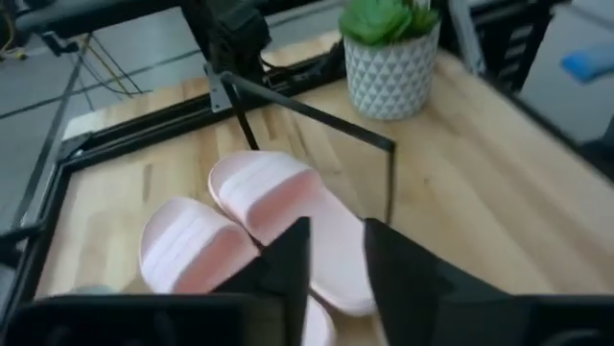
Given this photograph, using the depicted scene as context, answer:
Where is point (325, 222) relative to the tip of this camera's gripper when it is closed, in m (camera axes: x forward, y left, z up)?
(0.251, -0.008, -0.035)

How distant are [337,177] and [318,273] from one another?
6.25 inches

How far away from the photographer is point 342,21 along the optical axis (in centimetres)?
42.0

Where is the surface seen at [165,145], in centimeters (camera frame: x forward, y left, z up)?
(55.6, 25.9, 5.4)

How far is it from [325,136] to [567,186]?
1.048 feet

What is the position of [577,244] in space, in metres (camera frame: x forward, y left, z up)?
(0.326, -0.284, -0.073)

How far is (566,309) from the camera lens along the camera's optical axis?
0.115 feet

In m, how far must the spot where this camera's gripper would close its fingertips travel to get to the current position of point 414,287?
0.045

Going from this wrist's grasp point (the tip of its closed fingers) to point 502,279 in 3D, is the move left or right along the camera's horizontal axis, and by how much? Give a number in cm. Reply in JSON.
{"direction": "right", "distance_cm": 19.0}

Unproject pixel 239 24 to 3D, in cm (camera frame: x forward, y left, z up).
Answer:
(45.2, 10.3, 22.1)

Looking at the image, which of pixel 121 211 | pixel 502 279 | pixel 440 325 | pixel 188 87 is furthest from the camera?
pixel 188 87

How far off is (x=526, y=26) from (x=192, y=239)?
0.756 meters

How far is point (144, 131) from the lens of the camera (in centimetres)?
56.8

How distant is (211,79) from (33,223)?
1.215 feet

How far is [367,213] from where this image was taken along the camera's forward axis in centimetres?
39.6

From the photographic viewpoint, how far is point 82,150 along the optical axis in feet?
1.854

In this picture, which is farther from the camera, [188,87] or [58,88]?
[58,88]

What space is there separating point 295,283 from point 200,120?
54.4cm

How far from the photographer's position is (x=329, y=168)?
1.489 feet

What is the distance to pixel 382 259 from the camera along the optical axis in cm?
8.5

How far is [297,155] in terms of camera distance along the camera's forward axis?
0.482 metres

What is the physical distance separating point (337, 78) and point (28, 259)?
557mm

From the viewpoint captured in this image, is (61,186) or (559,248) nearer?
(559,248)

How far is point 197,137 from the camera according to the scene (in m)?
0.553

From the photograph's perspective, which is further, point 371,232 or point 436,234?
point 436,234

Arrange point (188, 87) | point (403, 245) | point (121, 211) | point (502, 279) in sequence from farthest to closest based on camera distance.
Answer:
point (188, 87) → point (121, 211) → point (502, 279) → point (403, 245)

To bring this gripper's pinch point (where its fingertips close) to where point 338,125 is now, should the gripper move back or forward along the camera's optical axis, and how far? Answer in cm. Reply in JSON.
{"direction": "forward", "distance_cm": 13.8}
